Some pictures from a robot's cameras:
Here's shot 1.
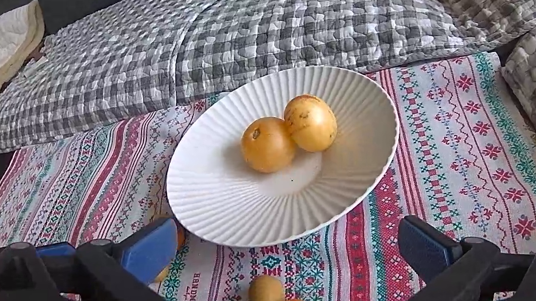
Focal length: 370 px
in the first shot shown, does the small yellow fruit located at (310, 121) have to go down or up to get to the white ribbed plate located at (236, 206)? Down.
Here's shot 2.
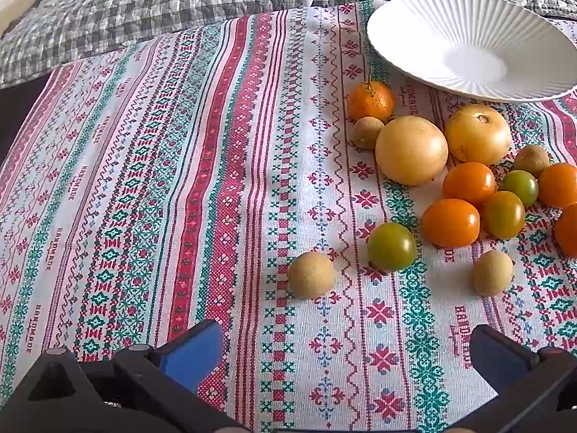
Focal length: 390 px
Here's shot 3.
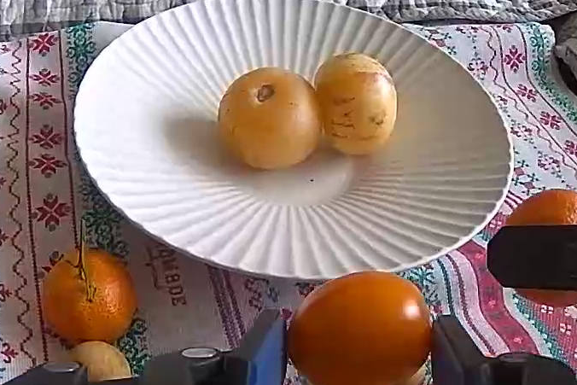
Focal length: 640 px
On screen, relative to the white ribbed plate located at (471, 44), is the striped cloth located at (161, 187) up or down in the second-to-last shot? Down.
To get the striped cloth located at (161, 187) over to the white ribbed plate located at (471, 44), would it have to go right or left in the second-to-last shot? Right.
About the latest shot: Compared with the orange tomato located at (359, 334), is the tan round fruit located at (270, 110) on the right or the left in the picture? Left.
